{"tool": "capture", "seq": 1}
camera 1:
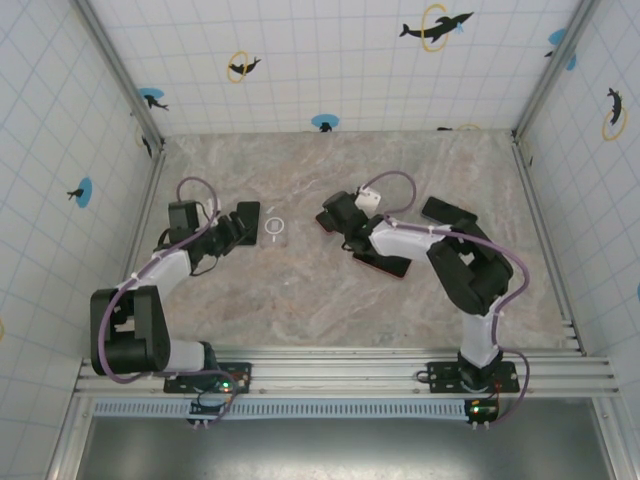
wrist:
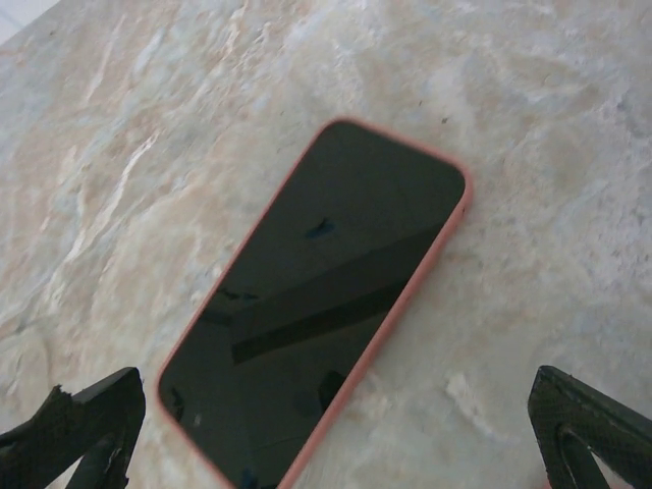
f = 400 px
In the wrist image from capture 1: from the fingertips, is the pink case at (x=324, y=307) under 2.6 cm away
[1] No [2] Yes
1
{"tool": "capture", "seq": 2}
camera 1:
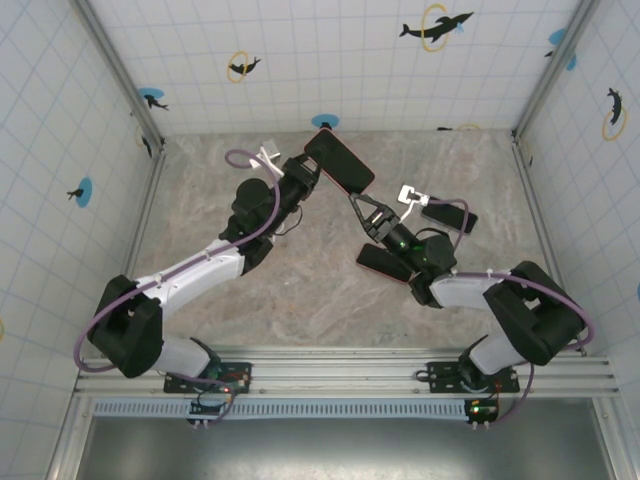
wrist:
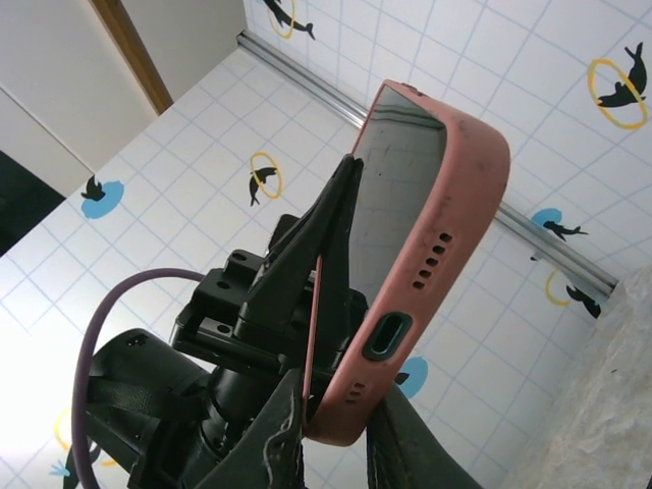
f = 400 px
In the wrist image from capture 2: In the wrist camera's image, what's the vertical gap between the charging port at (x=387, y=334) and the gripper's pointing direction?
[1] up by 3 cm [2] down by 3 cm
1
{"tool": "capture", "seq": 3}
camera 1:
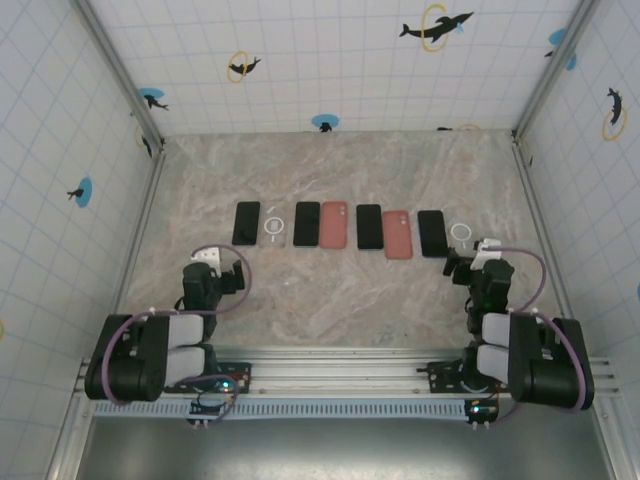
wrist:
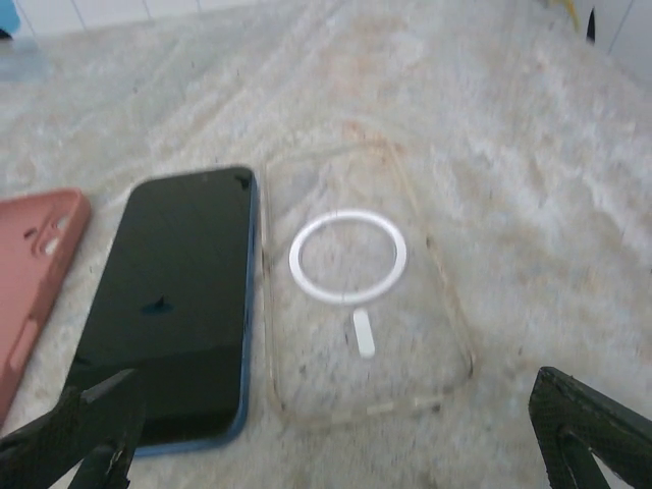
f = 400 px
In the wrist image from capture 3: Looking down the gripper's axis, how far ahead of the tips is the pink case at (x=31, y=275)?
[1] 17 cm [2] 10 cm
2
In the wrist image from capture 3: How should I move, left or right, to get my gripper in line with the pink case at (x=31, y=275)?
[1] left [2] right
1
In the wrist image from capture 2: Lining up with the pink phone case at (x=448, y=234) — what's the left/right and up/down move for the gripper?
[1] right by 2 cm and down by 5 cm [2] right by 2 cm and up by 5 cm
2
